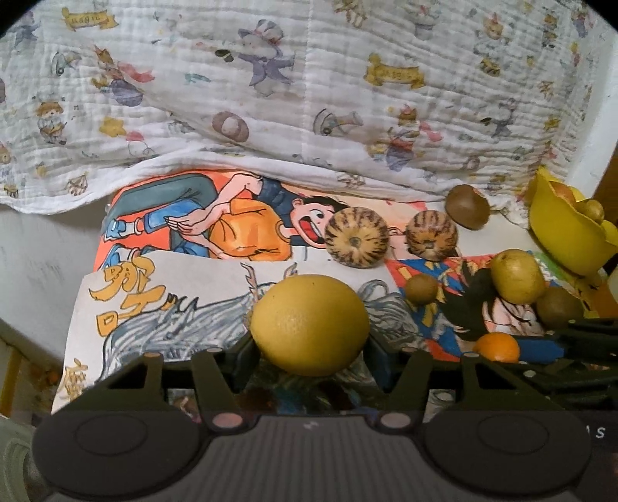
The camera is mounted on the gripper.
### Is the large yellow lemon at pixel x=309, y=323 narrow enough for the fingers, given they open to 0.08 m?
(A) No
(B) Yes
B

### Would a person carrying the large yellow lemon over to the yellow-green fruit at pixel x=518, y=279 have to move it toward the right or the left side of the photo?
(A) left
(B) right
B

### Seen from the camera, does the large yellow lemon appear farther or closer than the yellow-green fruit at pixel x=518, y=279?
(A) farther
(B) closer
B

